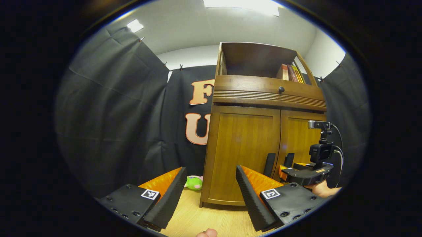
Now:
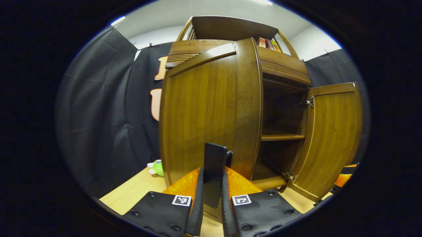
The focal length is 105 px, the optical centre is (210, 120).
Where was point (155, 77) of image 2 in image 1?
[190, 102]
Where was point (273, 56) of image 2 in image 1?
[296, 88]
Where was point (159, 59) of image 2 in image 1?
[192, 83]
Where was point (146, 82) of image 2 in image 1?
[180, 105]
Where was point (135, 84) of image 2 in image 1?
[170, 105]
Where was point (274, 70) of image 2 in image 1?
[297, 103]
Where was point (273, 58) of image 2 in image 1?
[296, 91]
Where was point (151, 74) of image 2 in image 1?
[185, 98]
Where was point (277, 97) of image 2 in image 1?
hidden
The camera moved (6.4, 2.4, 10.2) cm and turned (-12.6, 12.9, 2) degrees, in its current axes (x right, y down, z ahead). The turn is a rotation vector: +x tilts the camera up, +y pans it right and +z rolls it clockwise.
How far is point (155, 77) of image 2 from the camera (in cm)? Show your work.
In image 1: (190, 102)
Lens distortion: too large to triangulate
Depth by eye ≈ 80.0 cm
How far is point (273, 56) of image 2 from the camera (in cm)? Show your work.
In image 1: (296, 88)
Lens distortion: too large to triangulate
Depth by eye ≈ 28.0 cm
